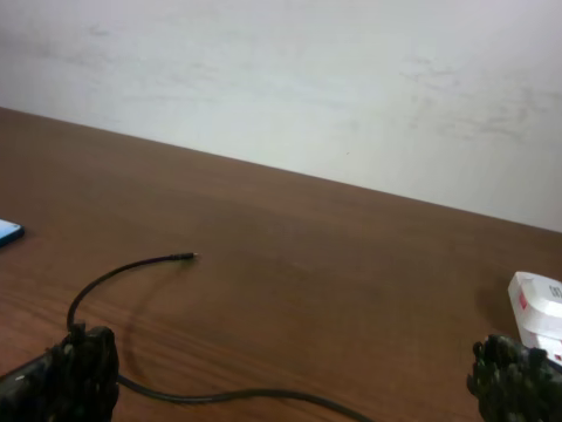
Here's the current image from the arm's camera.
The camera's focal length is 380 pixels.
Distance of the spot at (14, 399) from the lens? No need to be exact. Reply in plain English. Answer: 7 cm or so.
The spot at (290, 206) and the spot at (115, 27): which of them is farther from the lens? Reply in plain English. Answer: Looks like the spot at (115, 27).
Tell me the distance from the camera to the spot at (59, 367). No need to be exact. Reply in plain English. Answer: Looks like 8 cm.
